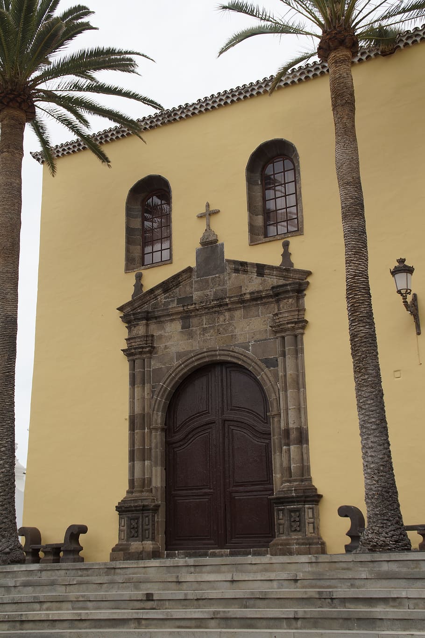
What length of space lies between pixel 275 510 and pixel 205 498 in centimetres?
149

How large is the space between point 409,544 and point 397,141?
620 cm

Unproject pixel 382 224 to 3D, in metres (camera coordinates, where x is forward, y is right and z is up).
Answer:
(12.34, 2.59, 1.44)

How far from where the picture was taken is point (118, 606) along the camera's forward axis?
8969 millimetres

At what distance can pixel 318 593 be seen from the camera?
26.4 feet

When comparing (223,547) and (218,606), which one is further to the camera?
(223,547)

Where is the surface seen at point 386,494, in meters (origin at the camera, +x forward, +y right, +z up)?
(9.87, 2.11, -2.14)

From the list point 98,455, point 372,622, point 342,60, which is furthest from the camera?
point 98,455

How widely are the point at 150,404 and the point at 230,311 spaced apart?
81.2 inches

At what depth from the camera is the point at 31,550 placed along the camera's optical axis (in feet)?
43.7

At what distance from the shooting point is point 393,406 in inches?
453

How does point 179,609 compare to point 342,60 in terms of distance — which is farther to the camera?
point 342,60

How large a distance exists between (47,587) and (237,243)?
21.0ft

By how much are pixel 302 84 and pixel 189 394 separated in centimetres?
557

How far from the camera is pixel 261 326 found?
12938 mm

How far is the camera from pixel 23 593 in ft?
32.6

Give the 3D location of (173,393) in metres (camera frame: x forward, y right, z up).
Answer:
(13.68, -0.67, -1.25)

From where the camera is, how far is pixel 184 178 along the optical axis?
14.6 metres

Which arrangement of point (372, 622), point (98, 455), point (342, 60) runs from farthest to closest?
point (98, 455) > point (342, 60) > point (372, 622)

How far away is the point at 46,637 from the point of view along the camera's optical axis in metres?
8.41

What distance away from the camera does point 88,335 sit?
1470 cm

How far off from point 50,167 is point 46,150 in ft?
1.09

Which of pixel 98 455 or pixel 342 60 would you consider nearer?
pixel 342 60
